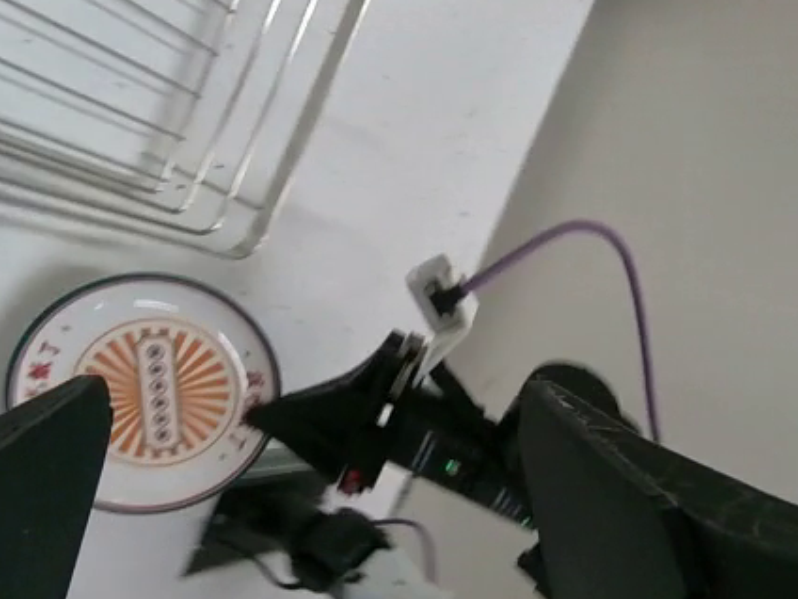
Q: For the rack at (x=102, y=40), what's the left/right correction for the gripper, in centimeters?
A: left: 14.1 centimeters
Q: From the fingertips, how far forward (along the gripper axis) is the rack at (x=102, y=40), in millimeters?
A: 332 millimeters
